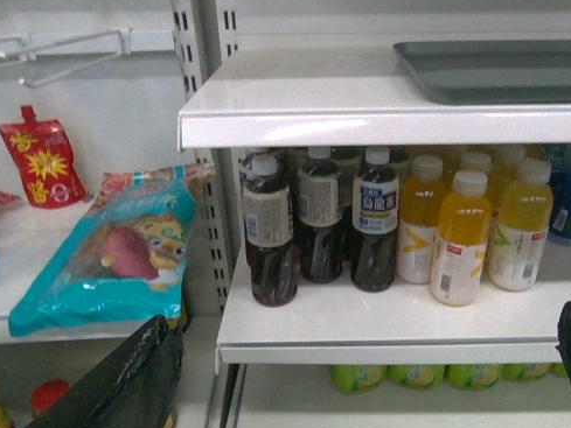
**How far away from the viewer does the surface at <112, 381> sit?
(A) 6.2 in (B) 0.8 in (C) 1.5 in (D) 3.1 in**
(D) 3.1 in

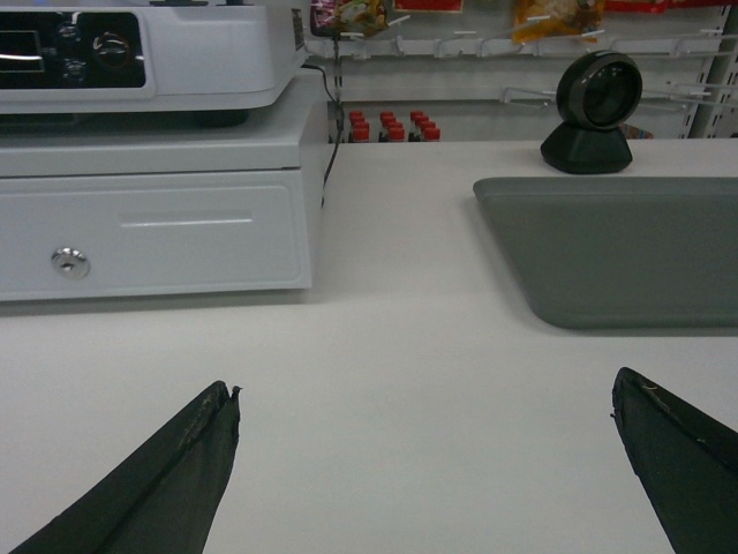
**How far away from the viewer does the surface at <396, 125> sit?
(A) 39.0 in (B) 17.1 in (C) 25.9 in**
(A) 39.0 in

